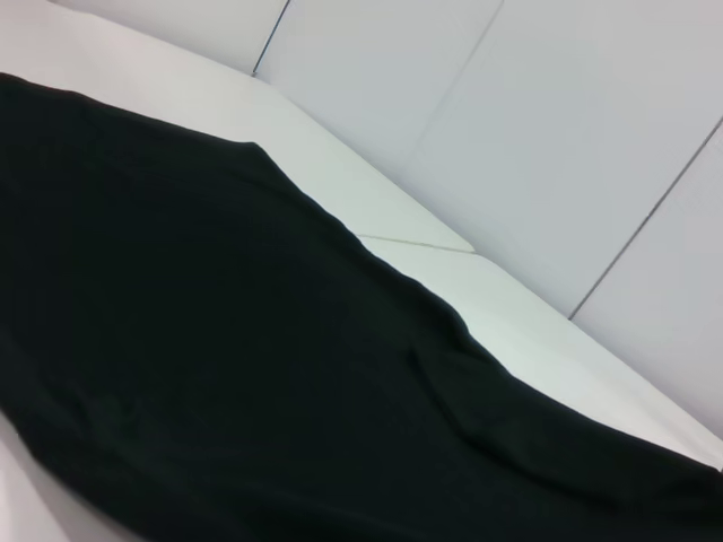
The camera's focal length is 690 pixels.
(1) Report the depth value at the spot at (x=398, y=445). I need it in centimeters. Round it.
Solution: 44 cm
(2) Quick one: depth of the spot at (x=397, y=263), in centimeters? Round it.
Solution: 79 cm
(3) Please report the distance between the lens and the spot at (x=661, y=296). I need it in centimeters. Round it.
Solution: 95 cm
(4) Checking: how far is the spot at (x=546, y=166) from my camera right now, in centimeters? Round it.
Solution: 104 cm
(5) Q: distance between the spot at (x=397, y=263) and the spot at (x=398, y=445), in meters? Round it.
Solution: 0.37 m
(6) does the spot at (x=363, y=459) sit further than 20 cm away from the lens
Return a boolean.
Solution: true
